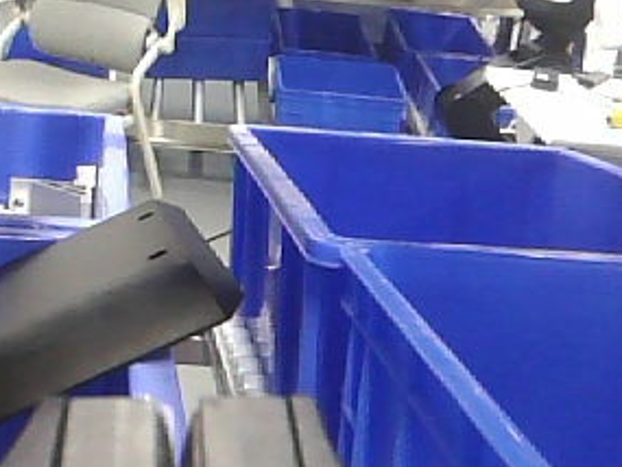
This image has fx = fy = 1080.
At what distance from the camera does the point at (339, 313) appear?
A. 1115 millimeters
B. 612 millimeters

B

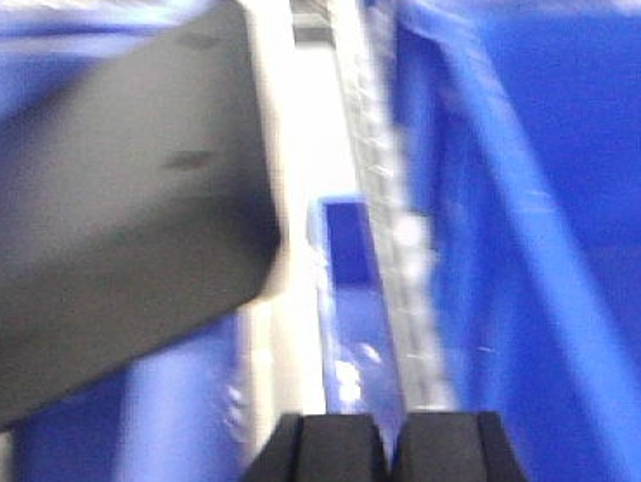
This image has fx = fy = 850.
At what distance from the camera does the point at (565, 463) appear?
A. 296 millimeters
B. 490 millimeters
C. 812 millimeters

A

